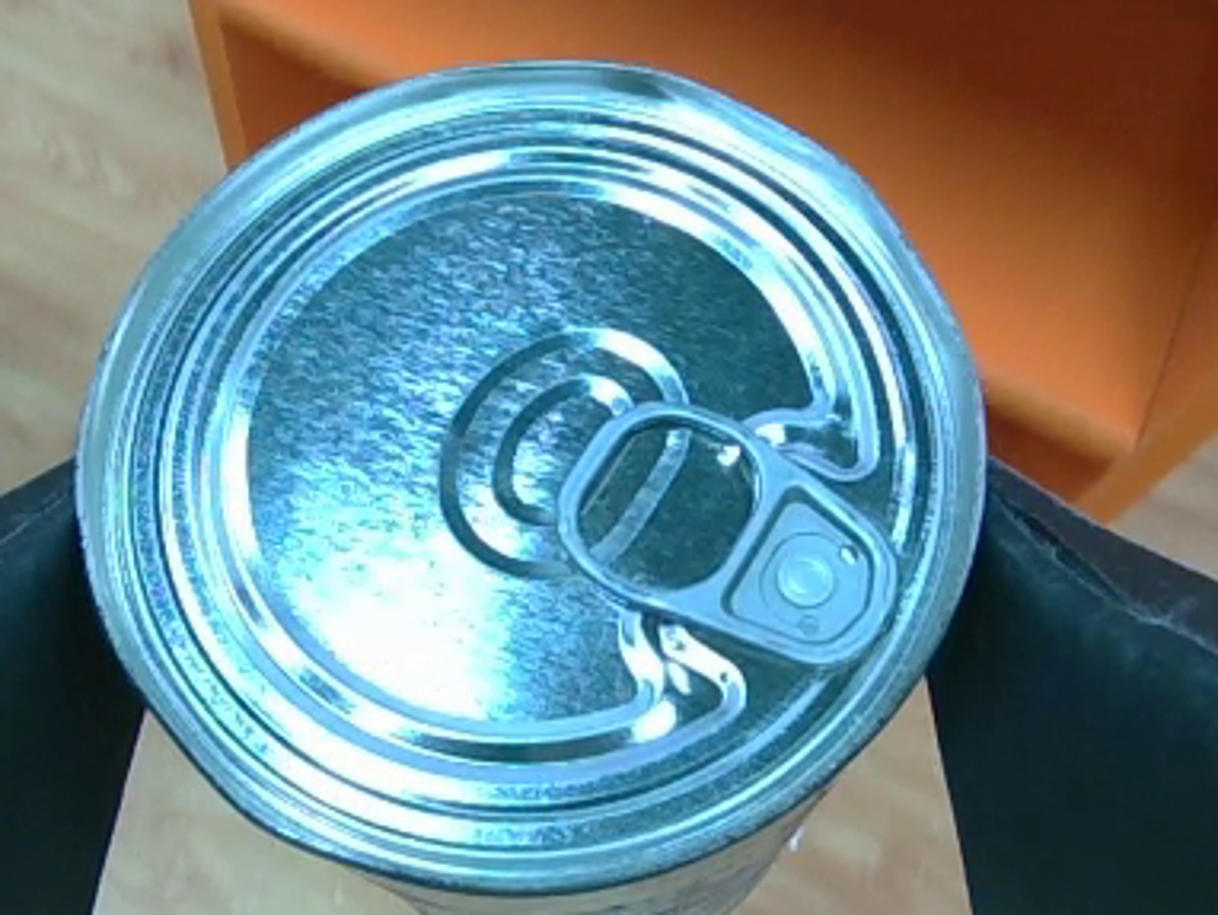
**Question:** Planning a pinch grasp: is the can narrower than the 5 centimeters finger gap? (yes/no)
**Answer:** no

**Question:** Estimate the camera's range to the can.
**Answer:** around 11.1 centimeters

